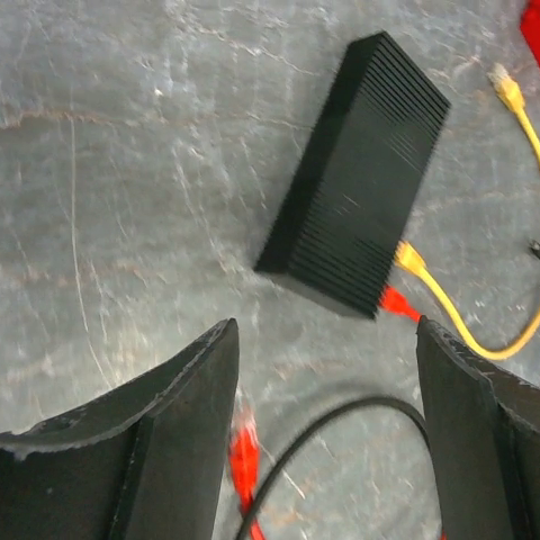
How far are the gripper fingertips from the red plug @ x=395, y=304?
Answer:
5.8 inches
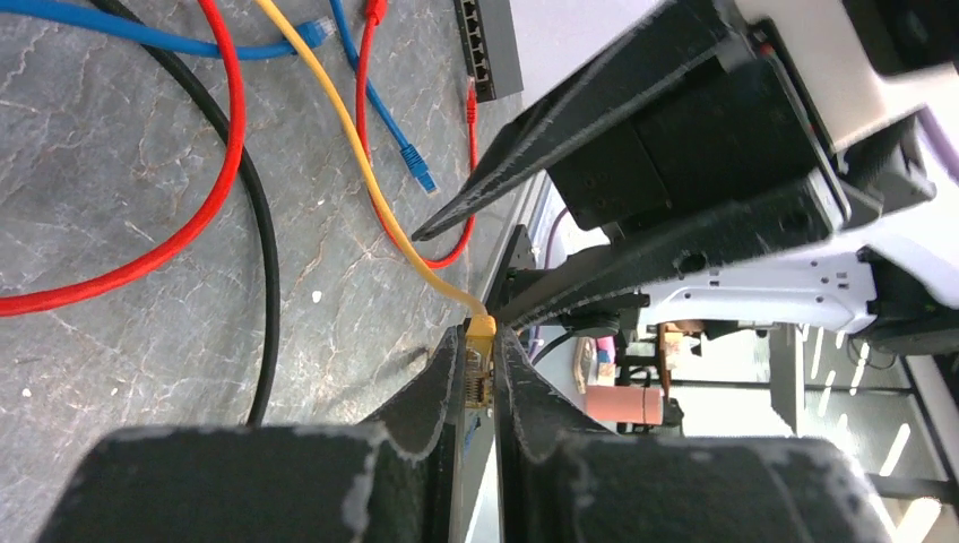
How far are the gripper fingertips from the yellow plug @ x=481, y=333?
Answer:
0.7 inches
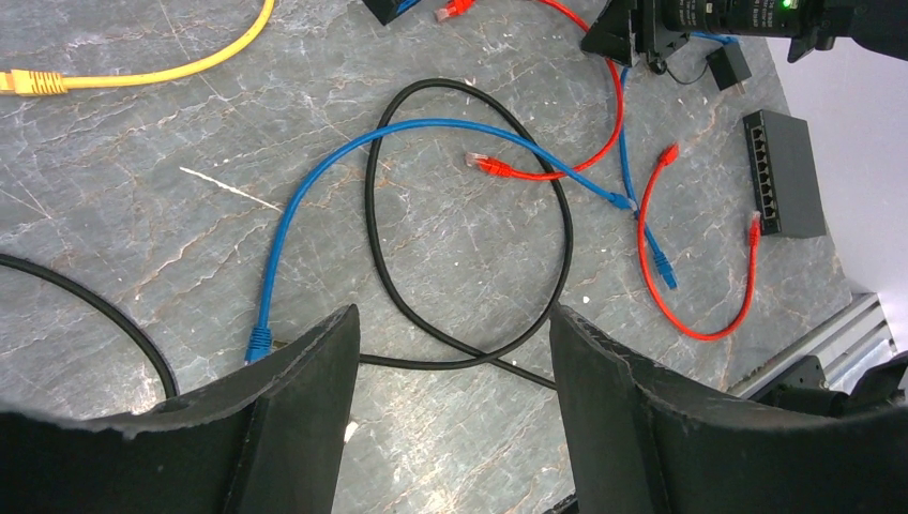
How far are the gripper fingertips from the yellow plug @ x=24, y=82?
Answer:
11.8 inches
